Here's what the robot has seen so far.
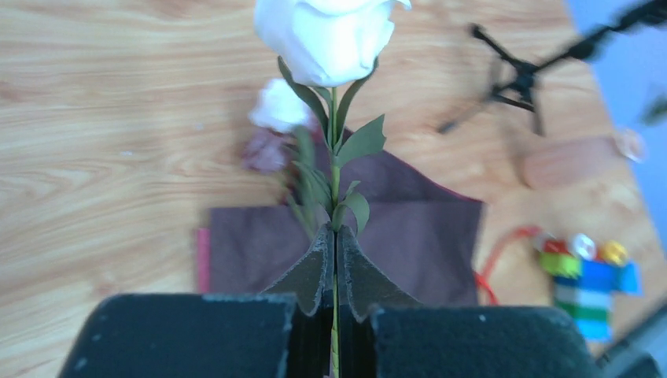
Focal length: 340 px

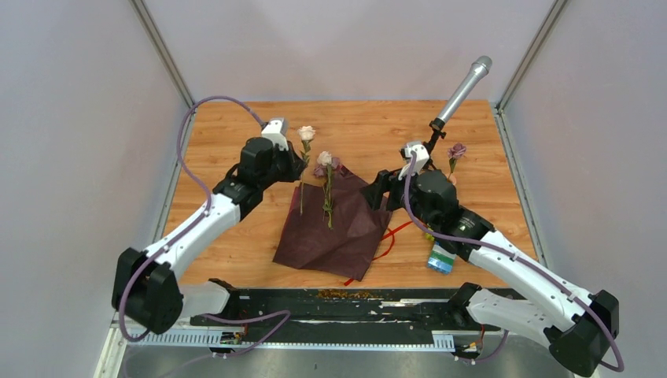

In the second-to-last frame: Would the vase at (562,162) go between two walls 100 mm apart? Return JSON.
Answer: {"answer": true}
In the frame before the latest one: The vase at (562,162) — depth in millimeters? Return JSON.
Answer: {"answer_mm": 420}
